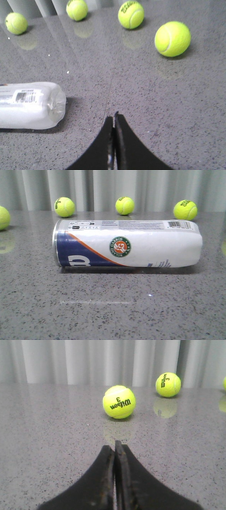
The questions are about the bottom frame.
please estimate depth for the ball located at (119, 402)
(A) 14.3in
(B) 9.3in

(A) 14.3in

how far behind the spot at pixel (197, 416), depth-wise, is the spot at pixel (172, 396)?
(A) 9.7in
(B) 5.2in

(B) 5.2in

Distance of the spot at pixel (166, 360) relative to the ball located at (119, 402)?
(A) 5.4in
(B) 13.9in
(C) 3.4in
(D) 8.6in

(B) 13.9in

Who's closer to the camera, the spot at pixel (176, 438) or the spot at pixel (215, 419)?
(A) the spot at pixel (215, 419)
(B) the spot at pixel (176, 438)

(B) the spot at pixel (176, 438)

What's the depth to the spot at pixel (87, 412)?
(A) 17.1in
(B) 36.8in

(A) 17.1in

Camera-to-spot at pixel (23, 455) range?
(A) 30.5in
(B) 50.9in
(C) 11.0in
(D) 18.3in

(C) 11.0in

